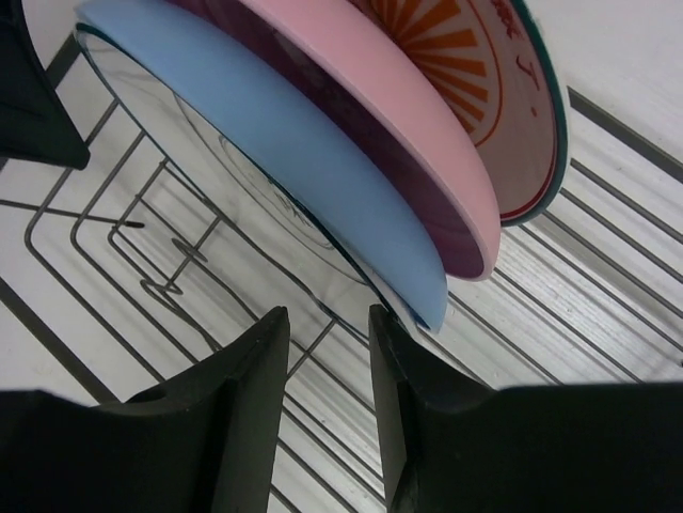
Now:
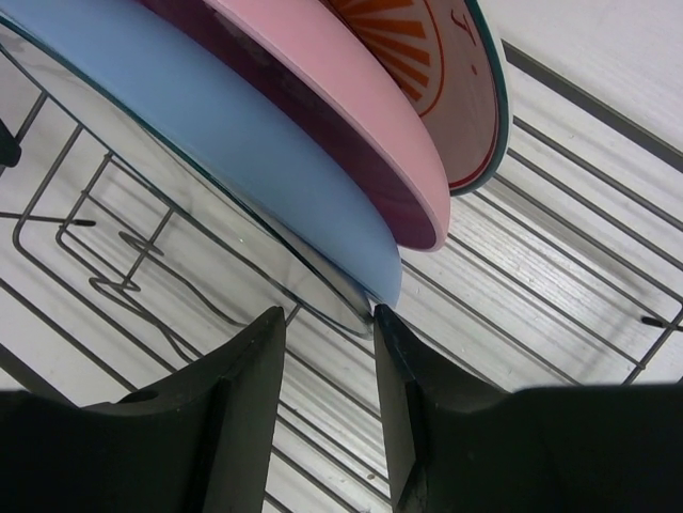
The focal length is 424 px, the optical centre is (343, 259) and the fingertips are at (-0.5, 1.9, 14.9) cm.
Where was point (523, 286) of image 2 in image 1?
[557, 319]
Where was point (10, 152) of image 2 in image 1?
[79, 155]
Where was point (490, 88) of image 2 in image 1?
[550, 129]
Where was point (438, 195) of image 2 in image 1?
[487, 220]
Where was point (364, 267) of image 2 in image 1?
[406, 281]
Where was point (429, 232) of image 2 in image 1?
[477, 259]
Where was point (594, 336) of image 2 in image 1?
[629, 375]
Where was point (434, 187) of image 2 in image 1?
[484, 212]
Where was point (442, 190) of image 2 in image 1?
[492, 217]
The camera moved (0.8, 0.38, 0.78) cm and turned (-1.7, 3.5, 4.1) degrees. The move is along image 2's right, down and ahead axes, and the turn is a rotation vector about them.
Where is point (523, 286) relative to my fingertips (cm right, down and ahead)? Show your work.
Same point in image 1: (557, 319)
Lens distortion: small
Without the rotation = (557, 319) rotated by (1.7, -3.5, -4.1) degrees = (528, 291)
Parallax in x = 528 - 523 = 5 px, too small to triangulate
Depth ~ 27.8 cm
Right of the camera = (x - centre x) * depth / focal length = (523 - 343) * 27.8 / 424 = 11.8 cm
Down from the camera = (y - centre y) * depth / focal length = (286 - 259) * 27.8 / 424 = 1.8 cm
Offset = (right, down, depth) - fingertips = (11.8, 1.8, 27.8) - (-0.5, 1.9, 14.9) = (12.3, -0.1, 12.9) cm
Would closing now pinch that exact spot? no
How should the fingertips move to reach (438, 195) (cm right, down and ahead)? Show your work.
Same point in image 1: (487, 220)
Lens distortion: small
Without the rotation = (487, 220) rotated by (1.7, -3.5, -4.1) degrees = (456, 199)
Parallax in x = 456 - 438 = 18 px
Pixels from centre = 456 - 343 = 113 px
Depth = (focal length * move right - pixels from centre * move ahead) / parallax = (424 * 0.8 - 113 * 0.78) / 18 = (339.2 - 88.14) / 18 = 251.06 / 18 = 13.9 cm
Right of the camera = (x - centre x) * depth / focal length = (438 - 343) * 13.9 / 424 = 3.1 cm
Down from the camera = (y - centre y) * depth / focal length = (195 - 259) * 13.9 / 424 = -2.1 cm
Offset = (right, down, depth) - fingertips = (3.1, -2.1, 13.9) - (-0.5, 1.9, 14.9) = (3.6, -4.0, -1.0) cm
Would closing now pinch that exact spot? no
